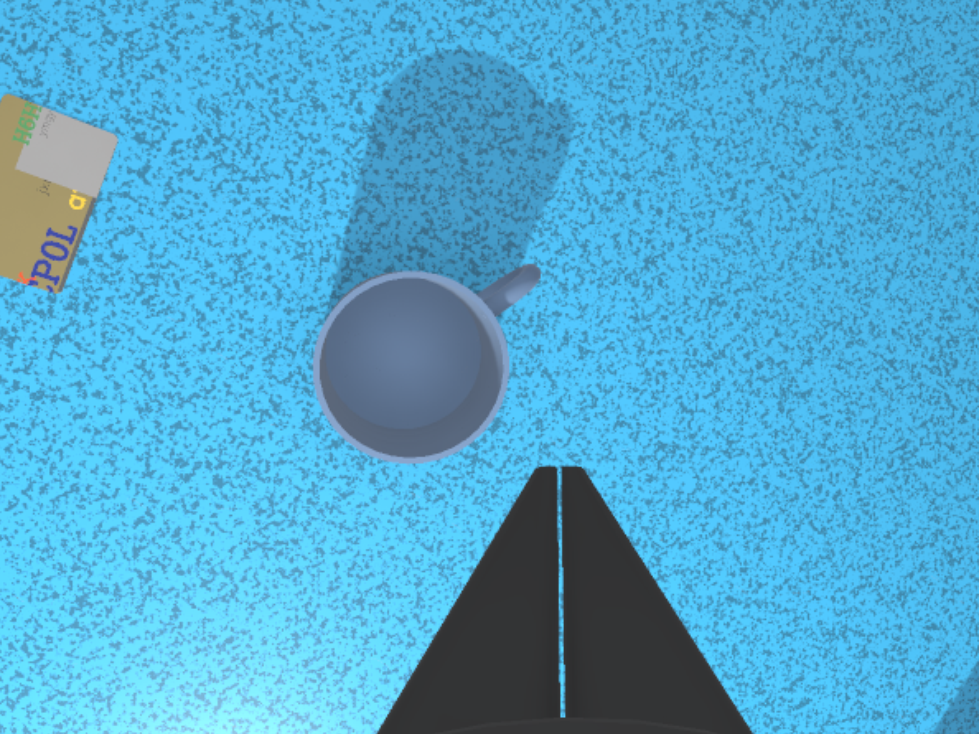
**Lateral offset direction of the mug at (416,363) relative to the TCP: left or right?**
left

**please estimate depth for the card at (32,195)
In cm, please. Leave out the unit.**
41.6

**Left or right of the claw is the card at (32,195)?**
left

